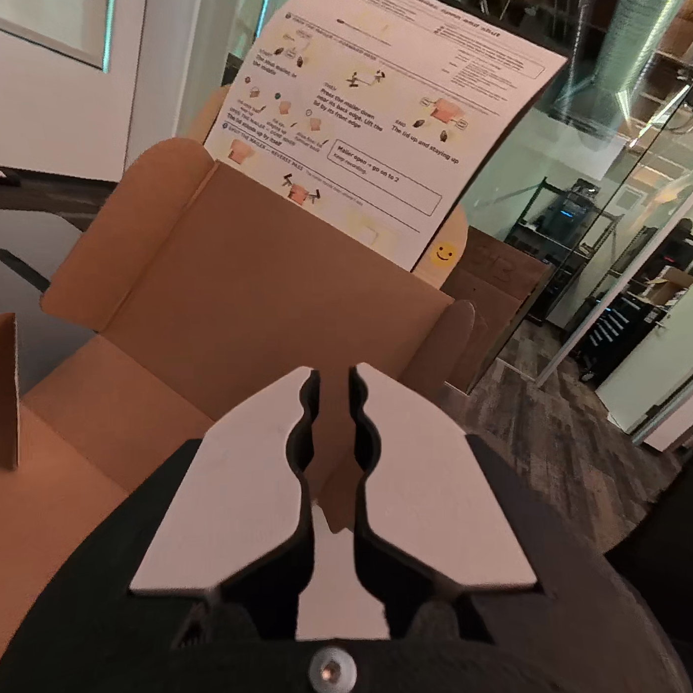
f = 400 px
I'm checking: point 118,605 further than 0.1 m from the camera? no
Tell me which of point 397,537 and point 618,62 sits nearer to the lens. point 397,537
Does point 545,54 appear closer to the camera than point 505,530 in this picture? no
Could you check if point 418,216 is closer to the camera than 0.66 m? yes
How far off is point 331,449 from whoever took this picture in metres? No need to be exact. 0.38 m
